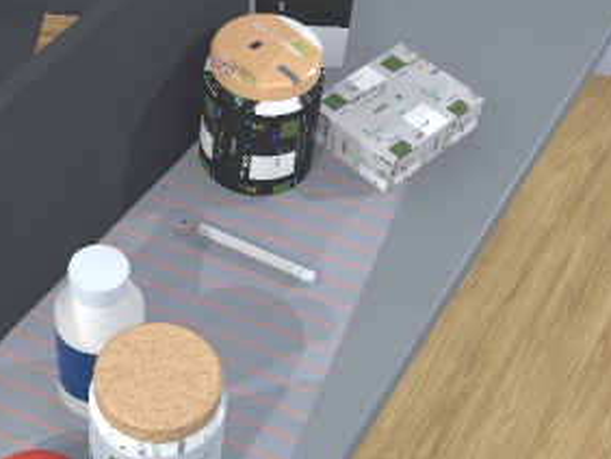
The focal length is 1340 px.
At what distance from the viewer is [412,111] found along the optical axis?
86.5 centimetres

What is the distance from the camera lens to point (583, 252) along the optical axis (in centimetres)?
187.5

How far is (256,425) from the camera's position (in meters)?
0.730

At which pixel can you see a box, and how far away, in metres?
[395, 115], 0.860 metres

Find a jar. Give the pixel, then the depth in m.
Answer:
(157, 425), 0.613 m

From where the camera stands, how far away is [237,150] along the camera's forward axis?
0.805 meters

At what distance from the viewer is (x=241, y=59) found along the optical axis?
0.778 m

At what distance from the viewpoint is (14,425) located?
712 millimetres

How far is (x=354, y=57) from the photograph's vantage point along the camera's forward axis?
3.074 ft

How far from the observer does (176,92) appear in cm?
80.1
